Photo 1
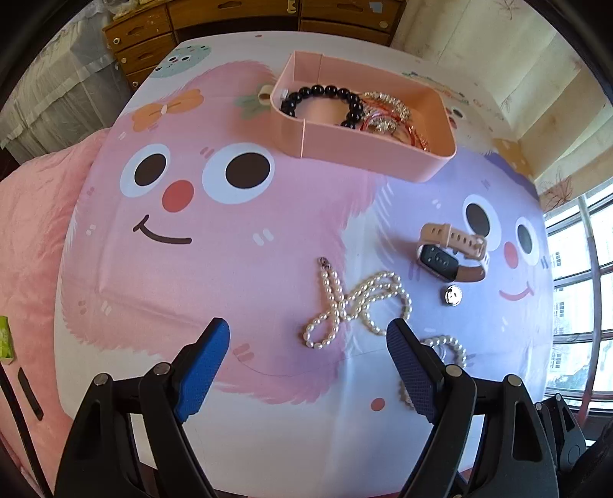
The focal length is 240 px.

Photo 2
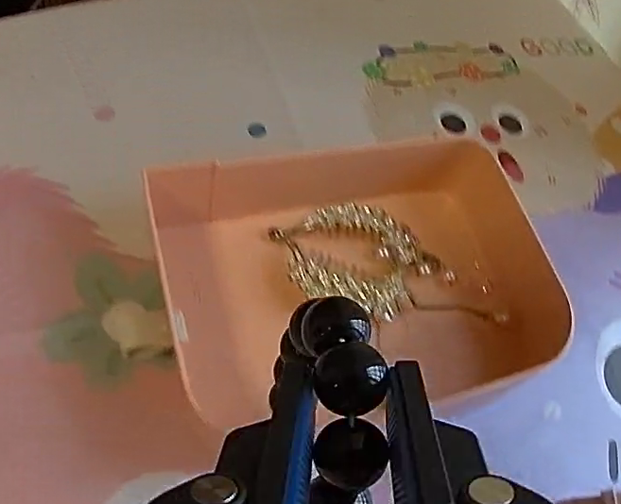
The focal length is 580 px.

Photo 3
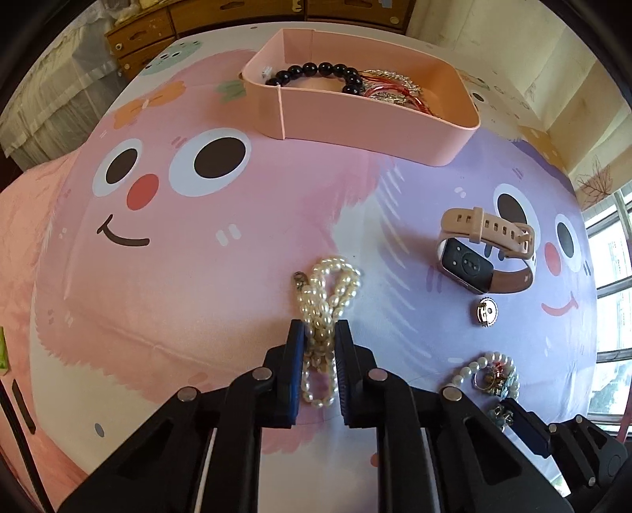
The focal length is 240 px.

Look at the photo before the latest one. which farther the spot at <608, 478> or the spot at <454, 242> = spot at <454, 242>
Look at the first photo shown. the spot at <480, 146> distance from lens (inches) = 9.4
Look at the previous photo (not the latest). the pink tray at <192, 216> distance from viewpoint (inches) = 11.2
